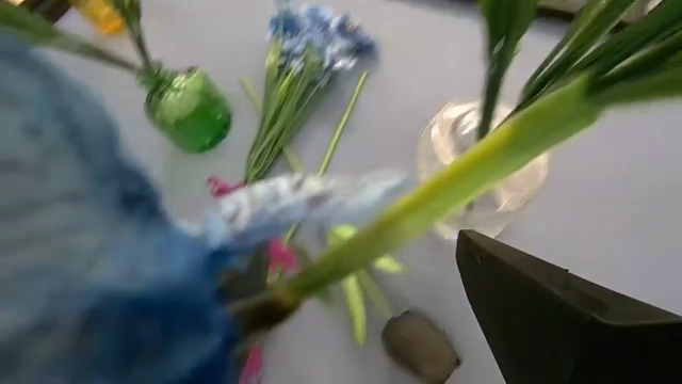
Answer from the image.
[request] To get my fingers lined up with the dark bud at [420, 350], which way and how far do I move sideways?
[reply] 3.6 cm to the right or so.
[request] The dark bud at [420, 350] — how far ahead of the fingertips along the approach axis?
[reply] About 5.6 cm.
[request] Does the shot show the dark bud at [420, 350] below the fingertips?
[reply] Yes.
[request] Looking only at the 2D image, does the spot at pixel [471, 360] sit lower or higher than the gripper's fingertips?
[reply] The spot at pixel [471, 360] is lower in the 2D image.
